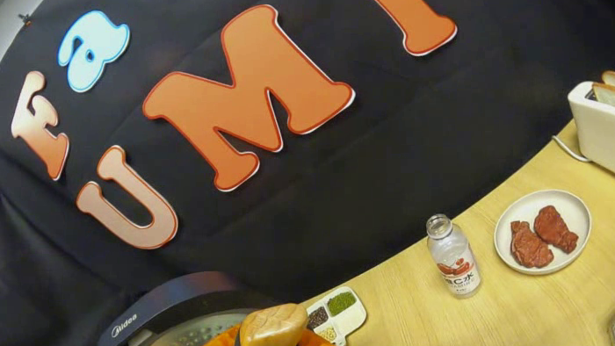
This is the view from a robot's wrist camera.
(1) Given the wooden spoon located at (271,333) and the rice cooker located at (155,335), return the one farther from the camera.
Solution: the rice cooker
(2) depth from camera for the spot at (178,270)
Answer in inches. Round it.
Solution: approx. 27 in
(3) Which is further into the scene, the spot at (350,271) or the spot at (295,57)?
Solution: the spot at (350,271)
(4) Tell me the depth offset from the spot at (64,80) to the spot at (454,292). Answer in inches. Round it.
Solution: approx. -3 in
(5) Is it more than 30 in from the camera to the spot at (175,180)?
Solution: nope
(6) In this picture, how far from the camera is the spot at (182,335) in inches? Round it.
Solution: approx. 7 in
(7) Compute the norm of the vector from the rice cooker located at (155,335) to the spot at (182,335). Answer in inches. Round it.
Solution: approx. 1 in
